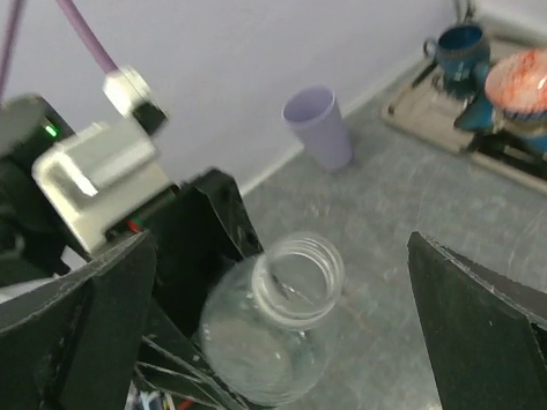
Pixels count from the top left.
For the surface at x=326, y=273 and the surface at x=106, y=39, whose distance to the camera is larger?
The surface at x=106, y=39
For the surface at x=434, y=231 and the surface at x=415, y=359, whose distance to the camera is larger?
The surface at x=434, y=231
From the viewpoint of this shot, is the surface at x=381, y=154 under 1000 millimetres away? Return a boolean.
True
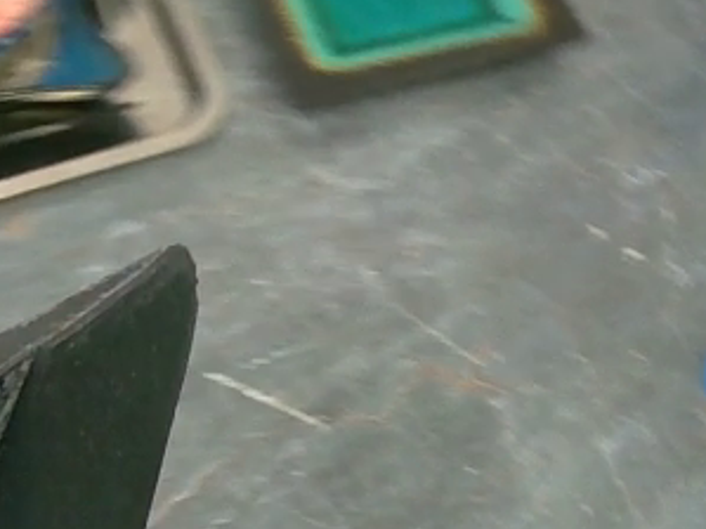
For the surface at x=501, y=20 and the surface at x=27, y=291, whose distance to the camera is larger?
The surface at x=501, y=20
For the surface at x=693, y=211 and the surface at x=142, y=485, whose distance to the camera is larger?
The surface at x=693, y=211
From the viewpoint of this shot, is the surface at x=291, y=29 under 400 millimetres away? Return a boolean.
False
